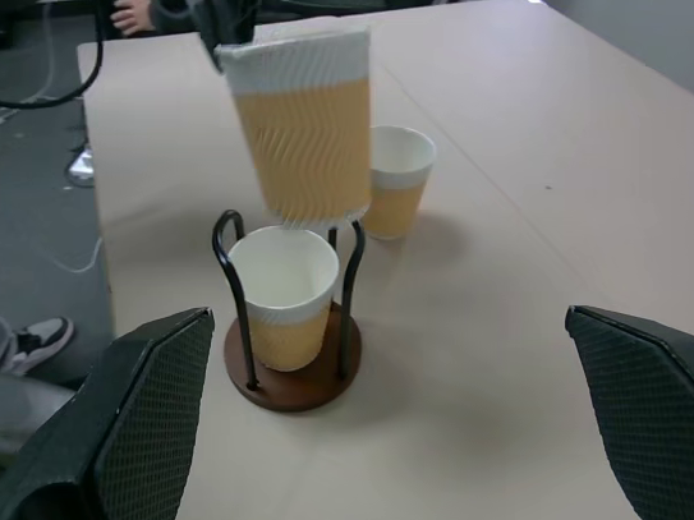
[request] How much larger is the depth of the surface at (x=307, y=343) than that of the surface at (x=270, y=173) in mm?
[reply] 82
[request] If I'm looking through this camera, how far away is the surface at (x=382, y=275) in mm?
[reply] 444
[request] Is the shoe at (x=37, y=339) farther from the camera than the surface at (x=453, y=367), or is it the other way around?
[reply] shoe at (x=37, y=339)
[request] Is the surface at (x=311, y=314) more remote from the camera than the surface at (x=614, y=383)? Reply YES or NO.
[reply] YES.
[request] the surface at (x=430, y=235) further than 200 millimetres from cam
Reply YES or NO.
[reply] YES.
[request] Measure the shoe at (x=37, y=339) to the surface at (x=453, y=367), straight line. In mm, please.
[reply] 1236
